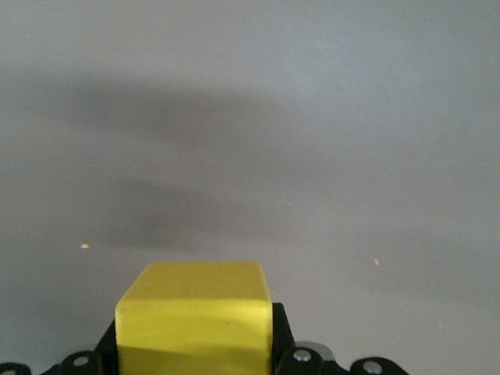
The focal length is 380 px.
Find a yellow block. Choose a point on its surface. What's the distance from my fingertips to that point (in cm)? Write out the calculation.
Where the fingertips would meet: at (202, 321), depth ≈ 16.4 cm
Yellow block: at (195, 321), depth ≈ 11.7 cm
Ahead = object depth - fingertip depth = 11.7 - 16.4 = -4.7 cm
Right of the fingertips ≈ 0.1 cm
Down from the fingertips ≈ -1.7 cm
Distance = sqrt(ahead^2 + right^2 + down^2) = sqrt((-4.7)^2 + 0.1^2 + (-1.7)^2) = 5.0 cm
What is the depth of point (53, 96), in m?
0.30
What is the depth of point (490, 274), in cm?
30.4
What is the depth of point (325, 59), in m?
0.27
